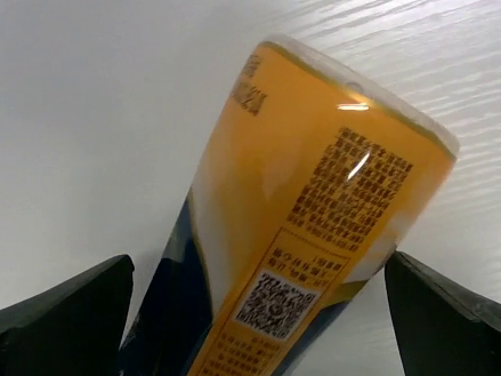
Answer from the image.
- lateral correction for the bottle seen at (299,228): Right.
